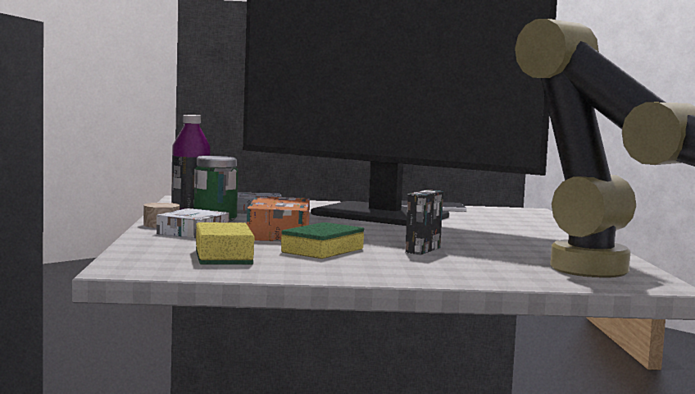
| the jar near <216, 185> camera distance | 159 cm |
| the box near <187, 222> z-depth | 144 cm |
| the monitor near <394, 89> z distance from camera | 172 cm |
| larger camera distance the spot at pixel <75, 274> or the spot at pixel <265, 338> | The spot at pixel <75, 274> |
